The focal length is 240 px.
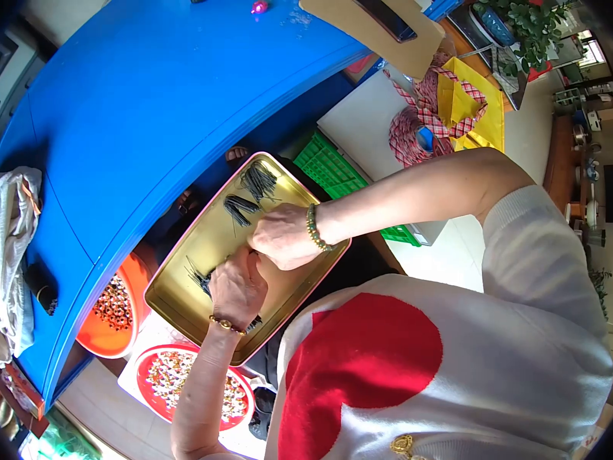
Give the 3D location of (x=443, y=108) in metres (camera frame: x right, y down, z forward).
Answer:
(0.427, -0.378, 0.572)

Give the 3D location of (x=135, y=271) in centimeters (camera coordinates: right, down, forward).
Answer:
(-45.1, 11.0, 49.3)

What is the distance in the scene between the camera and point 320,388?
0.565 feet

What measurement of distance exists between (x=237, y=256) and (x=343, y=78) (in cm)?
89.1

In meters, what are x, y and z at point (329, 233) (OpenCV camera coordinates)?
(0.023, 0.004, 0.238)

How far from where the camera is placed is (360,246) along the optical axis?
1.727 feet

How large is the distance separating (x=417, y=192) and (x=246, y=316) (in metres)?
0.223

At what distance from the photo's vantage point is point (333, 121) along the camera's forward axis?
1.684 feet

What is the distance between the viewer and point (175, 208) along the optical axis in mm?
730

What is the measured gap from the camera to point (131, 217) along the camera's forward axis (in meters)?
0.271

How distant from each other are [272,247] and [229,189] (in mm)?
145

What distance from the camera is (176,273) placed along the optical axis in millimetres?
342

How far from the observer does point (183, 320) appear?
348mm

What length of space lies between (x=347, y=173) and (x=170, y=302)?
0.547 metres

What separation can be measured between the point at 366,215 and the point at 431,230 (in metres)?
0.445

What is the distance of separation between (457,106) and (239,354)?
79.7 cm

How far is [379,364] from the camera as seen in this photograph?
0.162 metres

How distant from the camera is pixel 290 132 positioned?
2.748 ft
